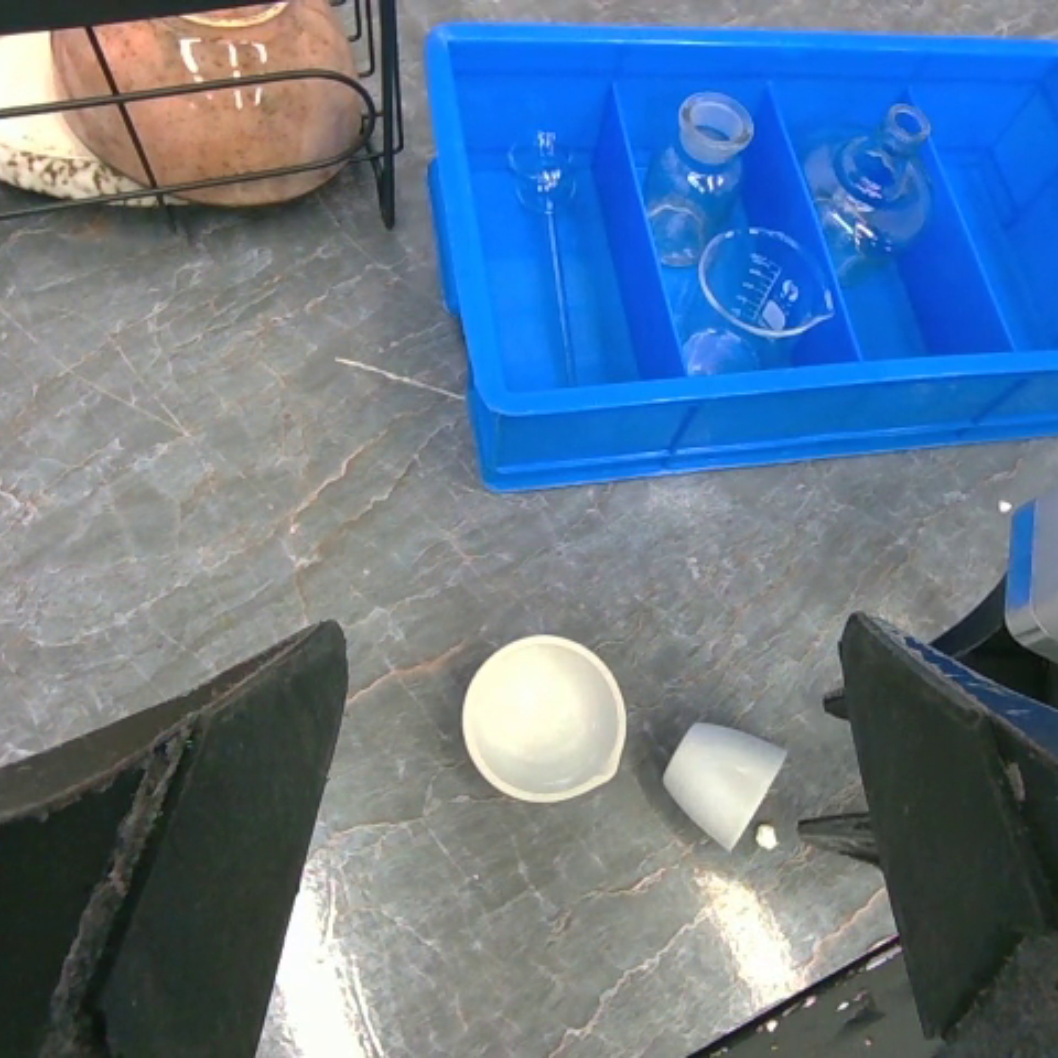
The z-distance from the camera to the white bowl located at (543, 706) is 352 millimetres.
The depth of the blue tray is 486 millimetres.
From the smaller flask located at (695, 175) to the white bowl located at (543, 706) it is 253 millimetres.
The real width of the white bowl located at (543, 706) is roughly 64 millimetres.
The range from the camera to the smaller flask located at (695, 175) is 403 millimetres.
